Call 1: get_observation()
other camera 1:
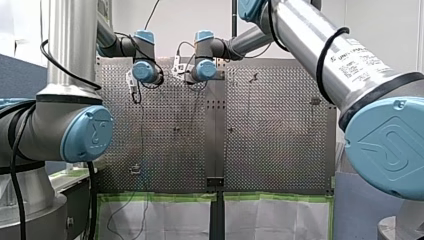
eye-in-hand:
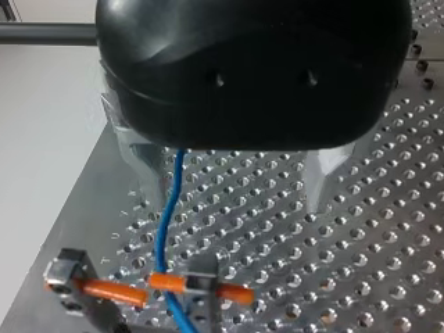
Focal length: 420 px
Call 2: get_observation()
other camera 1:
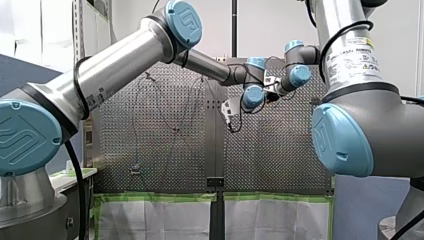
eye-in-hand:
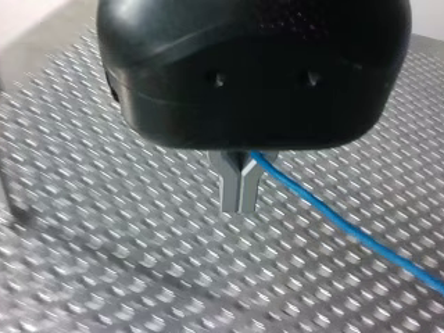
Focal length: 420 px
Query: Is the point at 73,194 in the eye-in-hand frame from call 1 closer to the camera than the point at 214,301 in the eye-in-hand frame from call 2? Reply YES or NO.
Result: NO
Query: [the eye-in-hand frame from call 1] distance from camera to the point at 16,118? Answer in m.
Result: 1.57
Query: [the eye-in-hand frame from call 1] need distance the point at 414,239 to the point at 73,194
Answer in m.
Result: 0.24
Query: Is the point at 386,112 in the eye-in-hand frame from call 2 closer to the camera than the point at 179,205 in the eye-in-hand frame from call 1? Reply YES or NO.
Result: NO
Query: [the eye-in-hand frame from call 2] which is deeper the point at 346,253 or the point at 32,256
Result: point at 346,253
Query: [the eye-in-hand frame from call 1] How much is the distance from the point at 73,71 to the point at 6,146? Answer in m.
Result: 0.47
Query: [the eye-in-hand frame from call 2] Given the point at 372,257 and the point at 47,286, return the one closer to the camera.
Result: point at 47,286
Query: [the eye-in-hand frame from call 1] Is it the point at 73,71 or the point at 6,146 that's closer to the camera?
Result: point at 6,146
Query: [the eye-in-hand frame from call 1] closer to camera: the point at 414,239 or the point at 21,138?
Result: point at 414,239
